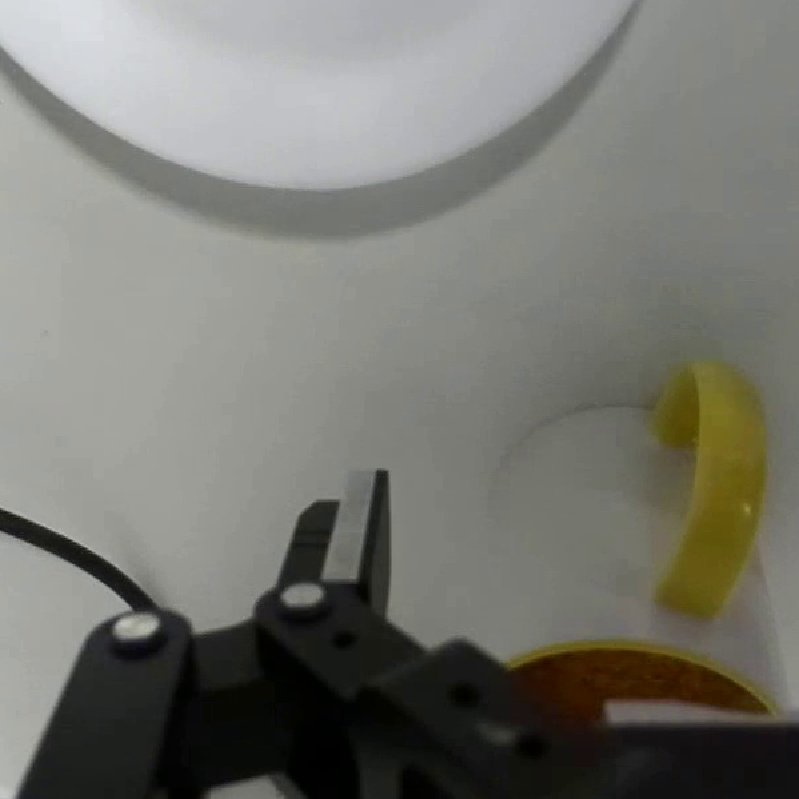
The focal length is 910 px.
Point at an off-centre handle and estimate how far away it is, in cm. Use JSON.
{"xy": [730, 502], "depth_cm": 19.0}
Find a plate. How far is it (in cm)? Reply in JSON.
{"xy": [300, 114], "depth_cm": 23.1}
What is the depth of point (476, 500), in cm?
29.8
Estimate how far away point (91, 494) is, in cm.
32.2
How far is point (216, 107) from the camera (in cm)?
23.2
